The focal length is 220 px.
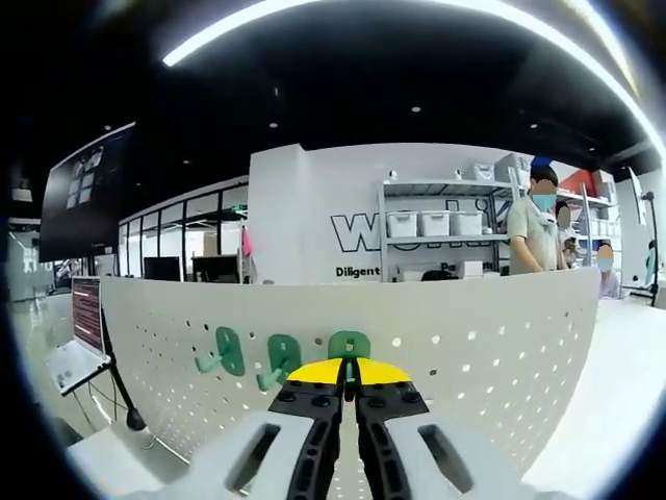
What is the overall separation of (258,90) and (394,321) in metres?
2.617

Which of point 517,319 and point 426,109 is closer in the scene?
point 517,319

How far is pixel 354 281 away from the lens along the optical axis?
8.632 feet

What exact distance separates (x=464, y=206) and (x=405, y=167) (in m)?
0.924

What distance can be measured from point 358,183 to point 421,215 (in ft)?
3.286

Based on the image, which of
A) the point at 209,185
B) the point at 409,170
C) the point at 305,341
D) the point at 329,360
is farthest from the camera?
the point at 209,185

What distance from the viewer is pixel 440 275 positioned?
2361 mm

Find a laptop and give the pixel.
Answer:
(83,339)

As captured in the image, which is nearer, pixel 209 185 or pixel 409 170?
pixel 409 170

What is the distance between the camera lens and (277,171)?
101.39 inches

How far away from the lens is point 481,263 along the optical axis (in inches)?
78.86

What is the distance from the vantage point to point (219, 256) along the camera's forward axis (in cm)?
287.2

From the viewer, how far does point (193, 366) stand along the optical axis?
158 mm

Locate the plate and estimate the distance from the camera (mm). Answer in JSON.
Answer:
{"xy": [479, 354], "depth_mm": 122}

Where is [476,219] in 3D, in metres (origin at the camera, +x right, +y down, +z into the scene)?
(1.342, -0.373, 1.959)

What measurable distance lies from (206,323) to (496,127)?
136.36 inches

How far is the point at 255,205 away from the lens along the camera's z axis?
8.502 ft

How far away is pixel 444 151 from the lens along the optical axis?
250.4 centimetres

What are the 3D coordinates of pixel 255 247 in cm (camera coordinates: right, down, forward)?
(-111.4, -10.2, 257.6)
